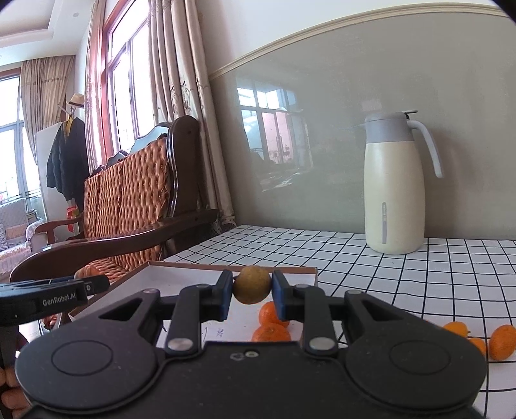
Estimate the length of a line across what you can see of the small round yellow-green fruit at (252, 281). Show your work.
Actual size ≈ 2.1 cm
Edge pixels: (252, 265), (252, 303)
Size in the image = 303 - 265 = 38 px
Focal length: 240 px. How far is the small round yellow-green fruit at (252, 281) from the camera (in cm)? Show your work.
Distance from the camera = focal length * actual size / size in the image = 240 * 2.1 / 38 = 13.3 cm
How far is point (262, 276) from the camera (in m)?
0.125
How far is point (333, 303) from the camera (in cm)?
8.6
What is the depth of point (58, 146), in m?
1.730
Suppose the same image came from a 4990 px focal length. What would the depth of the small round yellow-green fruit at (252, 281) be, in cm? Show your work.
Distance from the camera = focal length * actual size / size in the image = 4990 * 2.1 / 38 = 275.8 cm
